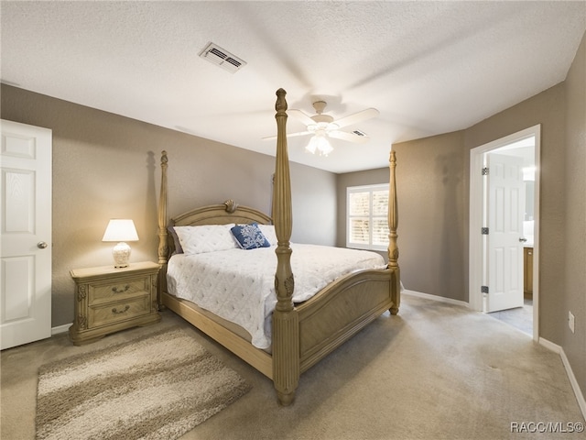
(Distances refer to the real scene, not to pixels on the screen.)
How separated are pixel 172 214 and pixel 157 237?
365 mm

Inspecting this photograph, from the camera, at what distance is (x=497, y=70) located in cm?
198

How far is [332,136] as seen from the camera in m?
2.55

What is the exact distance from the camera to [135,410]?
1.53 m

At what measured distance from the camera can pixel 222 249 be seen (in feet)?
10.4

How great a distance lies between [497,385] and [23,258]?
4.16 metres

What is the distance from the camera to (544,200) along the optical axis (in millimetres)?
2287

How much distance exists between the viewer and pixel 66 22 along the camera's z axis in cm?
154

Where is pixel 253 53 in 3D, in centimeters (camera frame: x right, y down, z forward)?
(-29, -122, 178)

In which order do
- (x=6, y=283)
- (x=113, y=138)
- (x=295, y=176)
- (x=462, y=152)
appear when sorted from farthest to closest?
(x=295, y=176), (x=462, y=152), (x=113, y=138), (x=6, y=283)

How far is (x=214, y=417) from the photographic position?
4.88 feet

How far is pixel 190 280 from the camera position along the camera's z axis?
257 cm

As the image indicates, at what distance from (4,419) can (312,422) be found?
185 cm

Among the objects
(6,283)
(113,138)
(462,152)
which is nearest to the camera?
(6,283)

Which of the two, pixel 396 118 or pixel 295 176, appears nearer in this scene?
pixel 396 118

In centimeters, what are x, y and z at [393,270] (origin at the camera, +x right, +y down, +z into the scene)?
(127, 64, 306)

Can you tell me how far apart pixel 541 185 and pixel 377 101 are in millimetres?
1755

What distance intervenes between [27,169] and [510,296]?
575 centimetres

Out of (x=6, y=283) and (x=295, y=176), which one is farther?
(x=295, y=176)

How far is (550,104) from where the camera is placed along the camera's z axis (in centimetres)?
225

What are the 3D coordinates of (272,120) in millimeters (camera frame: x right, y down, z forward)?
(-257, -1240, 3012)

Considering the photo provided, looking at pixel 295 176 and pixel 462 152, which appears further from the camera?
pixel 295 176

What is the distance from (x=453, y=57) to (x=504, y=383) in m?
2.45
